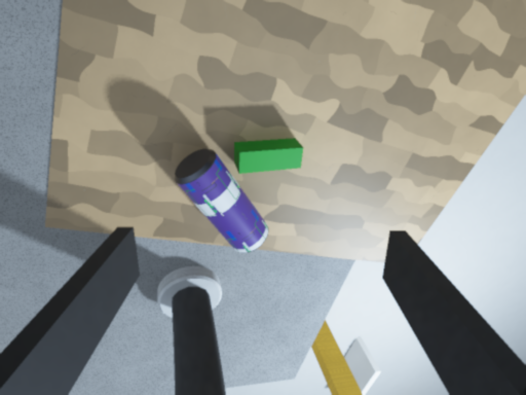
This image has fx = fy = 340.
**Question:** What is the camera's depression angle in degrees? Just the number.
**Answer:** 53

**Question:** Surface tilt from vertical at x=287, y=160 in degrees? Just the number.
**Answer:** 90

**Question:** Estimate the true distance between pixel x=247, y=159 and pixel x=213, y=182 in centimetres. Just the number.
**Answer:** 4.9

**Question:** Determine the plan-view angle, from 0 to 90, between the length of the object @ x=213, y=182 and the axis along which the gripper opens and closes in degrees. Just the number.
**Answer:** 61

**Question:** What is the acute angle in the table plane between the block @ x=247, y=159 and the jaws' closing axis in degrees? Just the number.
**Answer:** 2

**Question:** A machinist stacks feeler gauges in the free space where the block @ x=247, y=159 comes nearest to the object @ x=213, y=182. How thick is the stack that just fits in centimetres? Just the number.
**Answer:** 0.8

